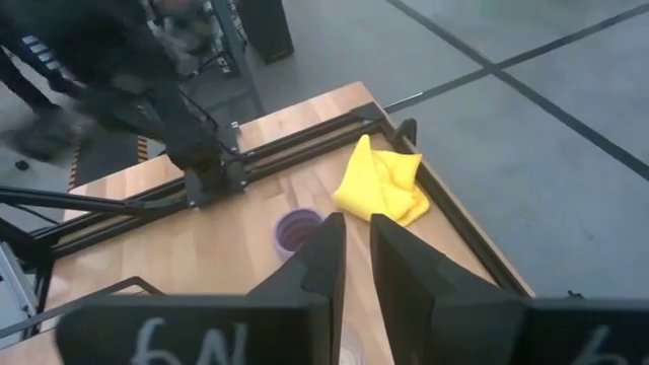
- Please tell me the depth of the point at 97,153 as seen from the camera. Measure in m. Answer in a sentence.
- In this image, the depth of the point at 97,153 is roughly 2.3 metres.
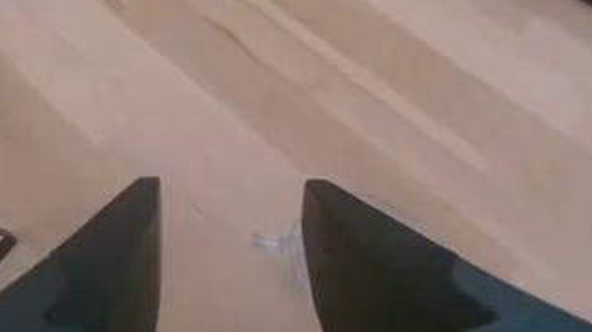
- Please tell me the depth of the point at 450,184 as seen from the camera. Measure in m. Answer in a sentence.
- In this image, the depth of the point at 450,184 is roughly 0.5 metres.
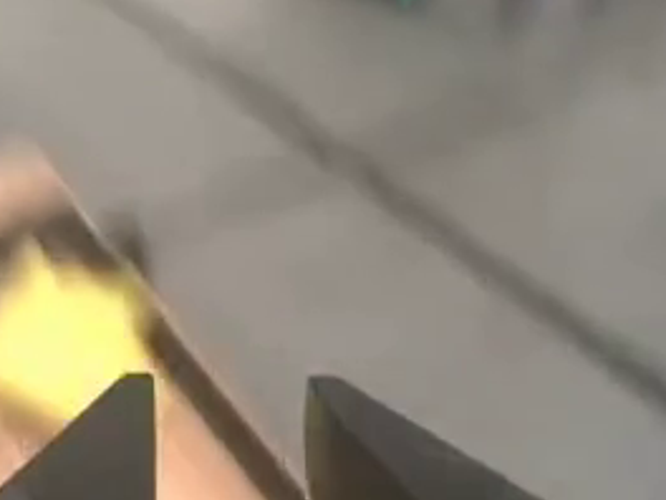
- Please tell me the depth of the point at 208,488 as seen from the camera. Measure in m. Answer in a sentence.
- In this image, the depth of the point at 208,488 is roughly 0.6 metres.
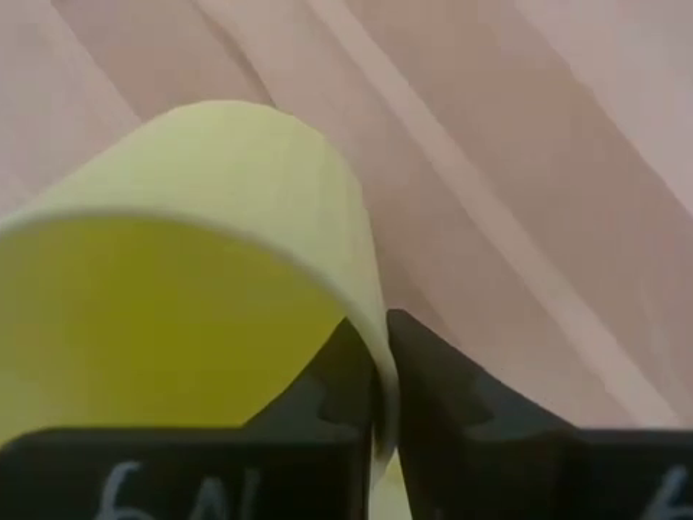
- Please tell me the depth of the point at 644,78 as seen from the camera. Measure in m. Answer in a sentence.
- In this image, the depth of the point at 644,78 is roughly 0.2 metres.
